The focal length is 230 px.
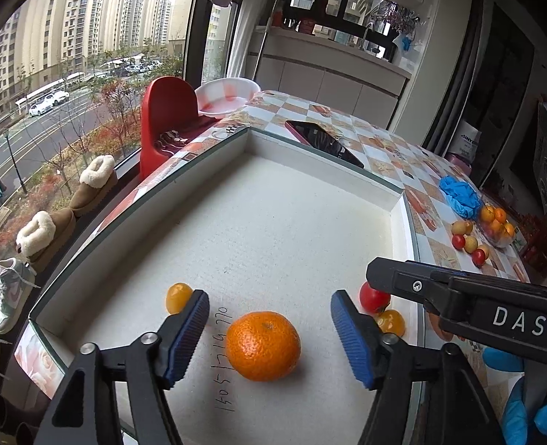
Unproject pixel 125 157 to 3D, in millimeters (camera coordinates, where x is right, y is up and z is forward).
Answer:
(-672, 306, 846)

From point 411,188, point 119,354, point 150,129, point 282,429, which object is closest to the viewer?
point 119,354

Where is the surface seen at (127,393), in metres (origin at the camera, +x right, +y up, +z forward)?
(-0.079, -0.091, 0.076)

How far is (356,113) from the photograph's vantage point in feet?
4.838

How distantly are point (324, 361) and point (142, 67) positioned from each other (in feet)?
4.711

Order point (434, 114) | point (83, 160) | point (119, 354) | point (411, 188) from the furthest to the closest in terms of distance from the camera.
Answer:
point (434, 114) → point (83, 160) → point (411, 188) → point (119, 354)

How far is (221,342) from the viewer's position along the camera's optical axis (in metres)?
0.115

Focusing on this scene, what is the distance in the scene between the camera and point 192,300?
0.323 ft

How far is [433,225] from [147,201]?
35.0 cm

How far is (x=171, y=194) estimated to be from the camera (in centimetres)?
17.3

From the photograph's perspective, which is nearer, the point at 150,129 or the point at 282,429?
the point at 282,429

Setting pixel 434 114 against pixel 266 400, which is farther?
pixel 434 114

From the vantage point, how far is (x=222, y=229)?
0.586 feet

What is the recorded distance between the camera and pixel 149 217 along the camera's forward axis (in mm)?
153

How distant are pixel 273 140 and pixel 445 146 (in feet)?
5.716

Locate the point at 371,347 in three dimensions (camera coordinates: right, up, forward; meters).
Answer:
(0.036, -0.045, 0.068)

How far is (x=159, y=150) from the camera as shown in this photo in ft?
2.371

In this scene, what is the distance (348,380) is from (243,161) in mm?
244

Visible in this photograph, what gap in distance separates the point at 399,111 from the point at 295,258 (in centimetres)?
167.3

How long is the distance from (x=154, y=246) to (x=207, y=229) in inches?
1.77

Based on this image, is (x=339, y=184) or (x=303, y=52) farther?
(x=303, y=52)

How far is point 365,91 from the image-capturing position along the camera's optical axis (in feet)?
4.407

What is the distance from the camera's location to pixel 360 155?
0.379 metres
